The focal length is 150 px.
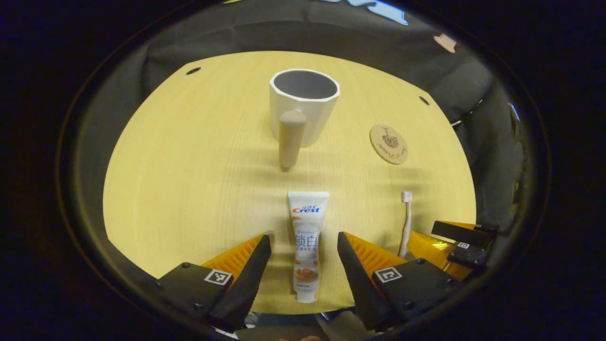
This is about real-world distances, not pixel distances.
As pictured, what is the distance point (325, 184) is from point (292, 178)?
0.153 ft

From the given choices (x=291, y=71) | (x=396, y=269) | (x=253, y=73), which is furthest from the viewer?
(x=253, y=73)

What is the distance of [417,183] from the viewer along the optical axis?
237 millimetres

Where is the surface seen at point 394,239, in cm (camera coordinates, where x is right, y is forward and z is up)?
(14.5, 19.0, -11.6)

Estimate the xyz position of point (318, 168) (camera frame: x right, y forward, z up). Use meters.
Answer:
(0.022, 0.212, 0.012)

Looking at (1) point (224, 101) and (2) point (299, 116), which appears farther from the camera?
(1) point (224, 101)

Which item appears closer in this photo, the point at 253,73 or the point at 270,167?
the point at 270,167

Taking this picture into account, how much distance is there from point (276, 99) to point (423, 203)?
0.318 meters

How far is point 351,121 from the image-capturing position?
0.260 metres

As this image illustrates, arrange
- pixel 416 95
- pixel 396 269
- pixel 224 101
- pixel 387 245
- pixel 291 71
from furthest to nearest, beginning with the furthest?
pixel 416 95 → pixel 224 101 → pixel 387 245 → pixel 291 71 → pixel 396 269

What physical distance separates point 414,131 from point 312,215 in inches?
13.75

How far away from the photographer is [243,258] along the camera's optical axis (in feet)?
0.319

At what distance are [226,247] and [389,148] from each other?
12.66 inches

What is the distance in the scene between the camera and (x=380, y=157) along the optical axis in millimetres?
240

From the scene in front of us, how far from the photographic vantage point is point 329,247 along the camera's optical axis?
175 mm

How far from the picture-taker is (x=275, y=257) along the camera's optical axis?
0.160 meters

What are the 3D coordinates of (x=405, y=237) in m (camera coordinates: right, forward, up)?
(0.164, 0.185, -0.114)

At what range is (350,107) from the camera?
0.278 metres

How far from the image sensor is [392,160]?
0.786ft

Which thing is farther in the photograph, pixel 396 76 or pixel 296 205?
pixel 396 76

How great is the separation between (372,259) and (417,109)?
521 mm

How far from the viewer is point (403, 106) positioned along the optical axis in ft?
1.083

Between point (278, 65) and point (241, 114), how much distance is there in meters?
0.257
